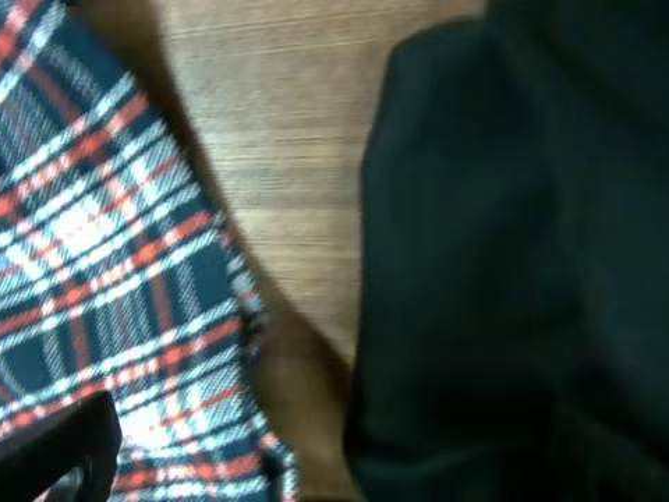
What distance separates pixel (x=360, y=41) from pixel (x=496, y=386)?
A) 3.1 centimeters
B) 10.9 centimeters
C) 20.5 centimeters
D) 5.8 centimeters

B

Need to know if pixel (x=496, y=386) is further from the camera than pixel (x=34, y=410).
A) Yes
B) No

B

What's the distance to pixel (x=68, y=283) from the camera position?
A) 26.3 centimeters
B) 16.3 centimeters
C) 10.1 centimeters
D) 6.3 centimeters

B

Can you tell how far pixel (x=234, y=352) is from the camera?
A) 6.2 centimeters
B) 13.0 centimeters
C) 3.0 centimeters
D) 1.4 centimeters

B

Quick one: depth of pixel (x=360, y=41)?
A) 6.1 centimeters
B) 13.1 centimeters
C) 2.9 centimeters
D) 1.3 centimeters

B

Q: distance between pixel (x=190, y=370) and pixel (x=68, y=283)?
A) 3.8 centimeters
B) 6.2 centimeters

B

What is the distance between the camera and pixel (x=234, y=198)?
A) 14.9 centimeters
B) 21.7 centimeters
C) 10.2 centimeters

A

